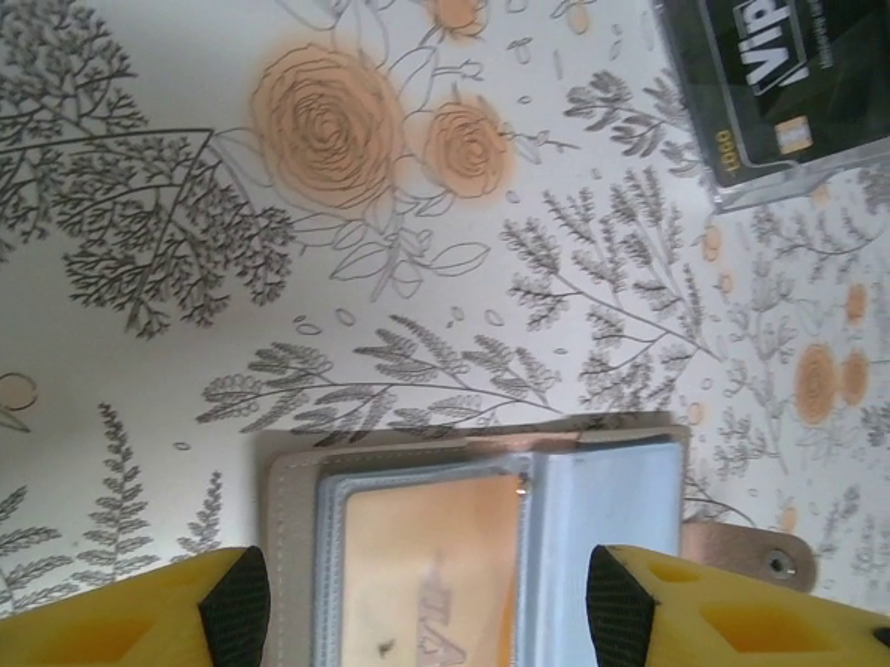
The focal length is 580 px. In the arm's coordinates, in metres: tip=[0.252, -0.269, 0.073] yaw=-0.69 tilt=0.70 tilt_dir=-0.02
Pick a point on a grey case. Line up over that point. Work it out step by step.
Grey case: pixel (290, 569)
Where the gripper would land: (309, 503)
Error right in the image ≈ -0.004 m
Error up in the image ≈ -0.015 m
Image right, in the arm's axes = (cos(yaw), sin(yaw)) = (cos(-0.69), sin(-0.69)) = (0.771, -0.637)
Image up, in the arm's axes = (-sin(yaw), cos(yaw)) = (0.637, 0.771)
Move = error right · image right + error up · image up = -0.004 · (0.771, -0.637) + (-0.015) · (0.637, 0.771) = (-0.013, -0.009) m
Goal = tip + move = (0.252, -0.269) + (-0.013, -0.009) = (0.239, -0.278) m
Length of the move = √((-0.013)² + (-0.009)²) = 0.016 m
Lined up already (within 0.02 m)? 0.016 < 0.02, so yes
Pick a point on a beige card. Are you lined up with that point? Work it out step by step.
Beige card: pixel (425, 598)
Where the gripper would land: (309, 503)
Error right in the image ≈ 0.031 m
Error up in the image ≈ -0.030 m
Image right, in the arm's axes = (cos(yaw), sin(yaw)) = (cos(-0.69), sin(-0.69)) = (0.771, -0.637)
Image up, in the arm's axes = (-sin(yaw), cos(yaw)) = (0.637, 0.771)
Move = error right · image right + error up · image up = 0.031 · (0.771, -0.637) + (-0.030) · (0.637, 0.771) = (0.005, -0.043) m
Goal = tip + move = (0.252, -0.269) + (0.005, -0.043) = (0.257, -0.312) m
Length of the move = √(0.005² + (-0.043)²) = 0.043 m
Lined up (within 0.02 m)? 0.043 ≥ 0.02, so no
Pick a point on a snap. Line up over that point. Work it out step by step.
Snap: pixel (781, 561)
Where the gripper would land: (309, 503)
Error right in the image ≈ 0.164 m
Error up in the image ≈ -0.043 m
Image right, in the arm's axes = (cos(yaw), sin(yaw)) = (cos(-0.69), sin(-0.69)) = (0.771, -0.637)
Image up, in the arm's axes = (-sin(yaw), cos(yaw)) = (0.637, 0.771)
Move = error right · image right + error up · image up = 0.164 · (0.771, -0.637) + (-0.043) · (0.637, 0.771) = (0.099, -0.138) m
Goal = tip + move = (0.252, -0.269) + (0.099, -0.138) = (0.351, -0.407) m
Length of the move = √(0.099² + (-0.138)²) = 0.170 m
Lined up already (within 0.02 m)? 0.170 ≥ 0.02, so no
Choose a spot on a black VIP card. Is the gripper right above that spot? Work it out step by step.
Black VIP card: pixel (771, 74)
Where the gripper would land: (309, 503)
Error right in the image ≈ 0.161 m
Error up in the image ≈ 0.126 m
Image right, in the arm's axes = (cos(yaw), sin(yaw)) = (cos(-0.69), sin(-0.69)) = (0.771, -0.637)
Image up, in the arm's axes = (-sin(yaw), cos(yaw)) = (0.637, 0.771)
Move = error right · image right + error up · image up = 0.161 · (0.771, -0.637) + 0.126 · (0.637, 0.771) = (0.204, -0.005) m
Goal = tip + move = (0.252, -0.269) + (0.204, -0.005) = (0.456, -0.274) m
Length of the move = √(0.204² + (-0.005)²) = 0.204 m
Lined up (within 0.02 m)? 0.204 ≥ 0.02, so no
